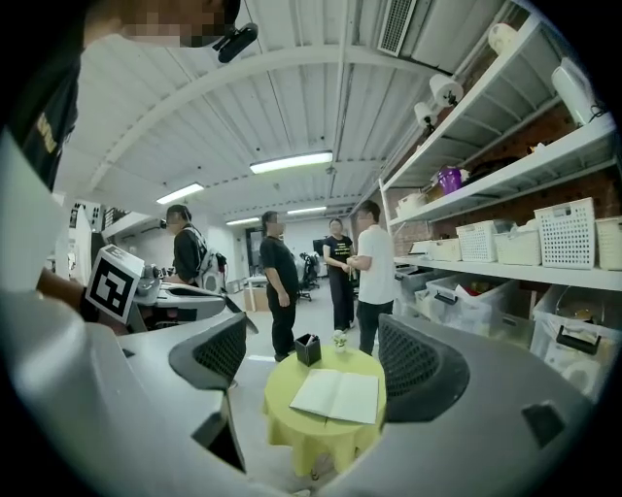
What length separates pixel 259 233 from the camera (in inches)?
208.29

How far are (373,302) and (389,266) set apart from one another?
31.9 centimetres

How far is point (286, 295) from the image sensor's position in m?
1.239

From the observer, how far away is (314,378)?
495 mm

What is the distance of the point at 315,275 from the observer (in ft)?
12.284

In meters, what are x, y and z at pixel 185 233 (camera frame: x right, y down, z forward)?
(-0.976, -0.100, 0.934)

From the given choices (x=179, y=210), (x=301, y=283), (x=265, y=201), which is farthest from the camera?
(x=265, y=201)

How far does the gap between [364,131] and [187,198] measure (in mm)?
3854

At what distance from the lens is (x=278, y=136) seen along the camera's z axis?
181.2 centimetres

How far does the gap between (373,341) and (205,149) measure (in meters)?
3.279

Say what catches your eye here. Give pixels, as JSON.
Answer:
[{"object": "notebook", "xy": [337, 395]}]

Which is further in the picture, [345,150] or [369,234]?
[345,150]

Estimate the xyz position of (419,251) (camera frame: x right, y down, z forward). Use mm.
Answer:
(1179, 61, 1387)

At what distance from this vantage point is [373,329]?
3.773 ft

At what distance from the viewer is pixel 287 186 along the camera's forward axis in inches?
138.70

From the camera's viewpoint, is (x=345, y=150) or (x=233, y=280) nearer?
(x=345, y=150)

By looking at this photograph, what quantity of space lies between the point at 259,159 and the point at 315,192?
207.6cm

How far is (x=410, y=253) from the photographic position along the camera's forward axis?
59.95 inches
